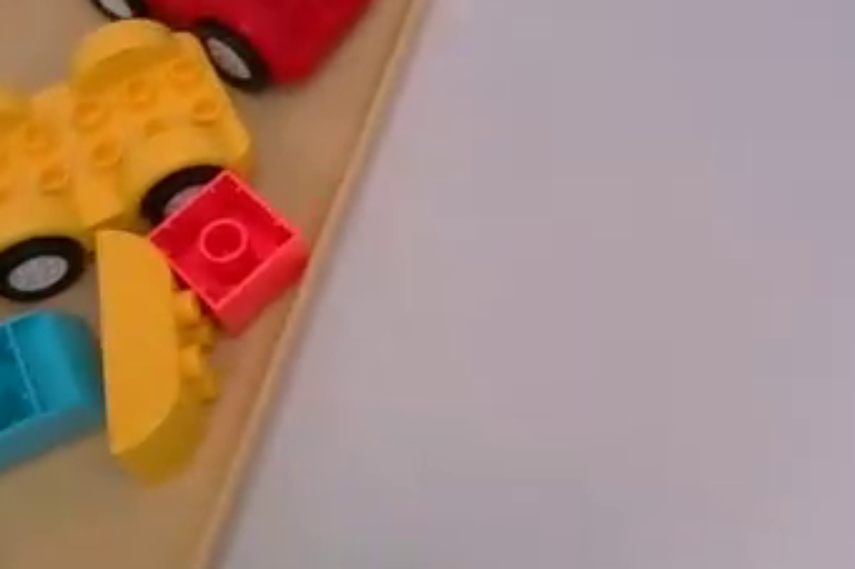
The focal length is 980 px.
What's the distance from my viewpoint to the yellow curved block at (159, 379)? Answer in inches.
9.9 in
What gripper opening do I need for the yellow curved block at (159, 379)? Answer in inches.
1.0 in
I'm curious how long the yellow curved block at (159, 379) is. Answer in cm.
6.5 cm
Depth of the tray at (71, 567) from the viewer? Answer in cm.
26.9 cm
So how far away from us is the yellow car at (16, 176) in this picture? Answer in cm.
28.4 cm
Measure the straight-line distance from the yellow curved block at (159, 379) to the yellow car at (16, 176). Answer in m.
0.085 m
